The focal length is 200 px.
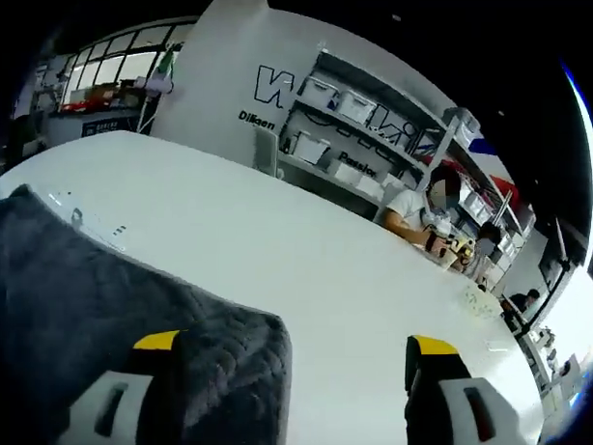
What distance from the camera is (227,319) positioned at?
0.183 metres

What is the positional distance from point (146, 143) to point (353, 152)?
88.05 inches

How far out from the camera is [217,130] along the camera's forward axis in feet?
6.953

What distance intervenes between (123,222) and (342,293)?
0.368 meters

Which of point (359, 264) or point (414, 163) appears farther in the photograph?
point (414, 163)

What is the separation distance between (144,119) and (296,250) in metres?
2.668

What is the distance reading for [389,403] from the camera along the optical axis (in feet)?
0.521

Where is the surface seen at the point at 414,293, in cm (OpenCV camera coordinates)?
(32.7, 19.0, 46.8)

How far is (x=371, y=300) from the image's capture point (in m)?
0.348

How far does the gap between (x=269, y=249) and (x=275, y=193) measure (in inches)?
11.33

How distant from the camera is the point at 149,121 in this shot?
179.7cm

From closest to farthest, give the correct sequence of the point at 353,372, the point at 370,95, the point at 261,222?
the point at 353,372 → the point at 261,222 → the point at 370,95

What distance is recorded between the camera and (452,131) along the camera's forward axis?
4.959 ft

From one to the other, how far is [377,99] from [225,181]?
2.326 metres

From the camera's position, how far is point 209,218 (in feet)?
1.075

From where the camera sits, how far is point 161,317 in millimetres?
145

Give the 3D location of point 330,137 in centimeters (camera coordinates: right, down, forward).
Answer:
(39.8, -100.5, 222.7)

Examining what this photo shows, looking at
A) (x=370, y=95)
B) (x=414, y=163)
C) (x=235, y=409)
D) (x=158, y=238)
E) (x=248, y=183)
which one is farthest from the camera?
(x=370, y=95)

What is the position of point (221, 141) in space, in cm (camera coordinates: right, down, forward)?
(-88.1, -98.2, 218.0)

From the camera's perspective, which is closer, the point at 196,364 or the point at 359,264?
the point at 196,364

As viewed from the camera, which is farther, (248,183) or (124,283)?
(248,183)

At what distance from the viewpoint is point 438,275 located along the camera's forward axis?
2.592 feet

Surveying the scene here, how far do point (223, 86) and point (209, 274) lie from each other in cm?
247.1
